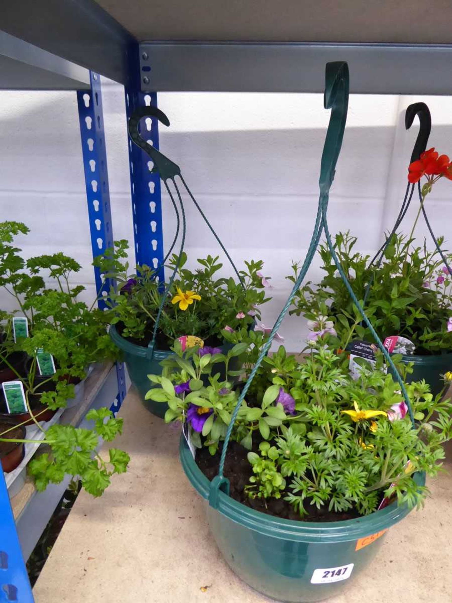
What's the distance between the dark green plastic hook @ (336, 119) and the surface at (78, 435)? -> About 50.2 centimetres apart.
How far away does the dark green plastic hook @ (336, 119) sit from the point where this was shot? -> Around 57.2 centimetres.
How much distance separates the camera from the green plastic hanging basket rim @ (291, 524)? -> About 61.3 centimetres.
What is the distance between the green plastic hanging basket rim @ (291, 524) and the surface at (111, 494), measured point to point? -> 34.1 centimetres or so.
Would the surface at (78, 435) be more than 200 centimetres from the camera in this shot? (Y/N) -> N
At what distance from the camera does the surface at (102, 426) appear? -> Its depth is about 76.2 centimetres.
